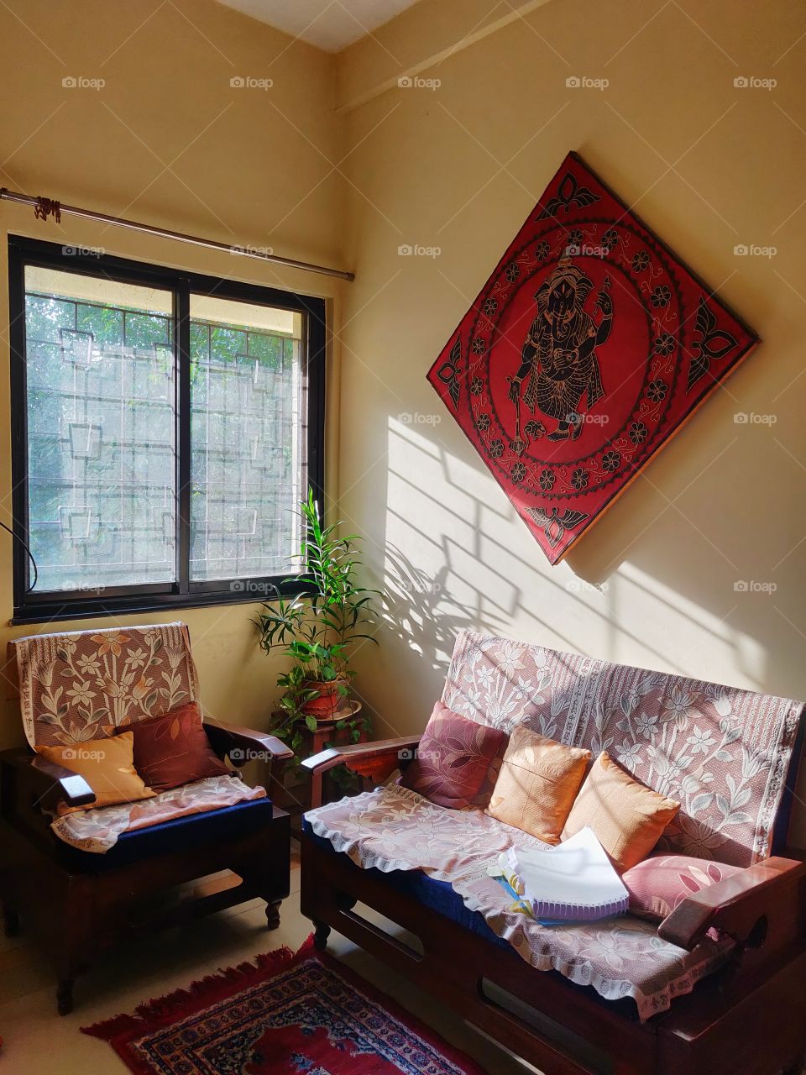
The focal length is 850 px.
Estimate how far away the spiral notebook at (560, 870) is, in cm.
224.4
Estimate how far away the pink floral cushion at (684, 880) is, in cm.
218.6
